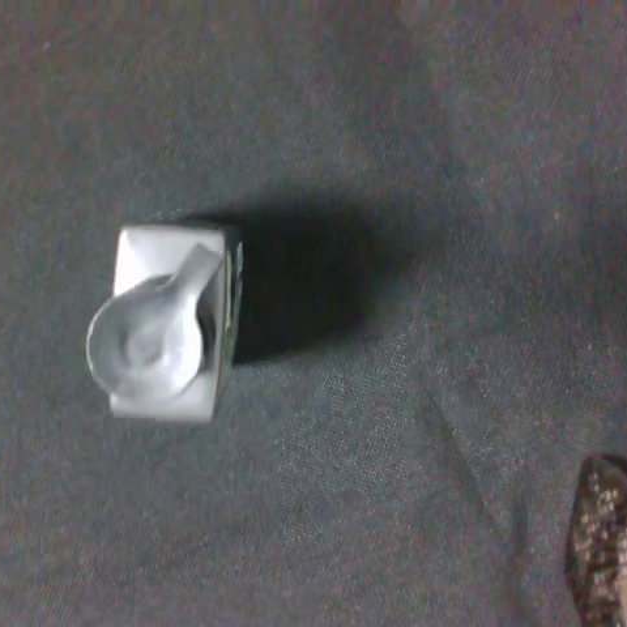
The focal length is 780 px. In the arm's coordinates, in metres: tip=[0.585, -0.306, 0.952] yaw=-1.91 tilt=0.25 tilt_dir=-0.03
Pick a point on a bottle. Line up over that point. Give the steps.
Bottle: pixel (163, 328)
Spot straight below the gripper: (285, 310)
Error right in the picture ≈ -0.030 m
Error up in the picture ≈ 0.014 m (measured in the arm's xy plane; from this camera angle, the point appears below the landing spot)
Picture right, in the arm's axes = (cos(yaw), sin(yaw)) = (cos(-1.91), sin(-1.91)) = (-0.333, -0.943)
Picture up, in the arm's axes = (-sin(yaw), cos(yaw)) = (0.943, -0.333)
Move = error right · picture right + error up · picture up = -0.030 · (-0.333, -0.943) + 0.014 · (0.943, -0.333) = (0.023, 0.024) m
Target = tip + move = (0.585, -0.306) + (0.023, 0.024) = (0.608, -0.282) m
Distance to move = √(0.023² + 0.024²) = 0.033 m
Lined up to begin with (within 0.02 m)? 0.033 ≥ 0.02, so no
